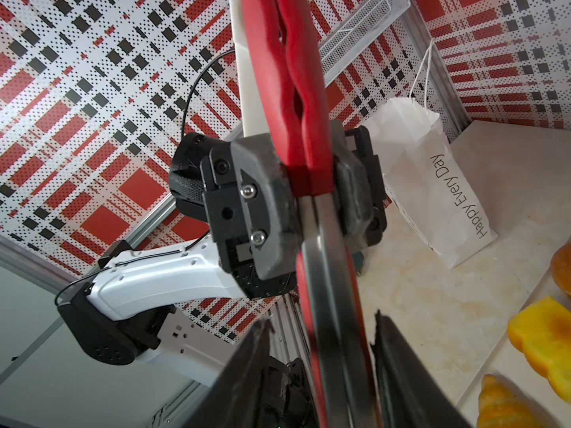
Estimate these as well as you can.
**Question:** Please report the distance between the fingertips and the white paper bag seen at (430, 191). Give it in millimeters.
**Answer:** approx. 406 mm

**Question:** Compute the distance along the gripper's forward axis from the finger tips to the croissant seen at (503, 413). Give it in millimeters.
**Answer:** approx. 113 mm

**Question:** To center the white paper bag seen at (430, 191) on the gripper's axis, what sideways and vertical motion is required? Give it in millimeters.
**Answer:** 187 mm right, 118 mm down

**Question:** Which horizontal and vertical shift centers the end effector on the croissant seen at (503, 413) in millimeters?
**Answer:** 224 mm right, 284 mm down

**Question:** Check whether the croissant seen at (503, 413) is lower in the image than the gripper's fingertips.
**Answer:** yes

